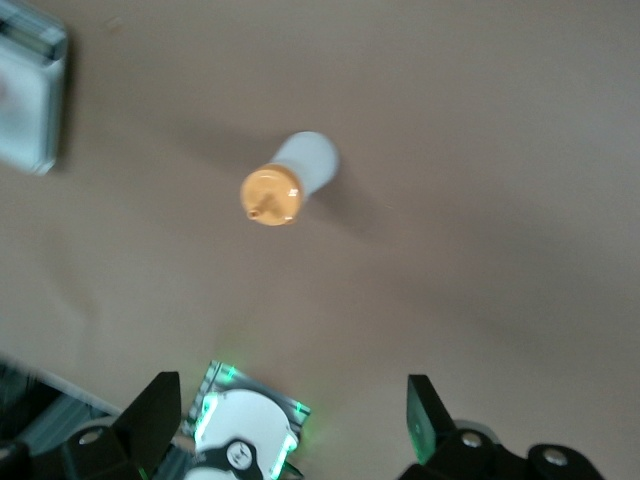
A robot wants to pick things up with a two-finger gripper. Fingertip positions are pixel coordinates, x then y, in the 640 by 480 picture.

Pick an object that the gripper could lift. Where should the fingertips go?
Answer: [[251, 160], [309, 217]]

